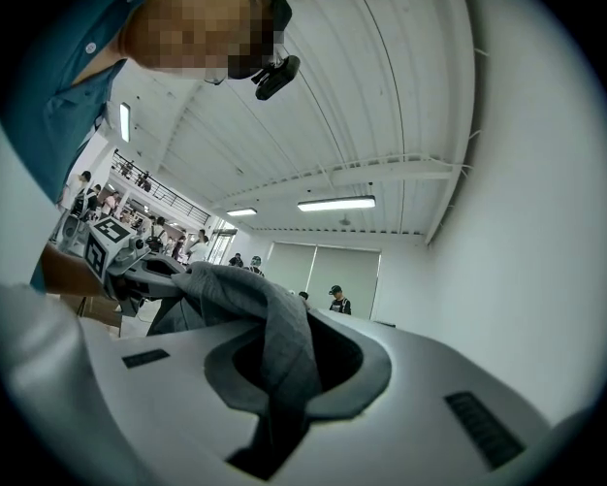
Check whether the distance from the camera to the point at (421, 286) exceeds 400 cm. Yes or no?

no

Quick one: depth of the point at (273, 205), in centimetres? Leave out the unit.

310.4

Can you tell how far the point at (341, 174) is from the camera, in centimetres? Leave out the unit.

167.6

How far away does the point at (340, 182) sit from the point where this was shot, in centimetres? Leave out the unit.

167.7

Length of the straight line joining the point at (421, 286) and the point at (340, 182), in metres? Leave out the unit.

2.320

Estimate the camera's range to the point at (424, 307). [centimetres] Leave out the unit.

201.6

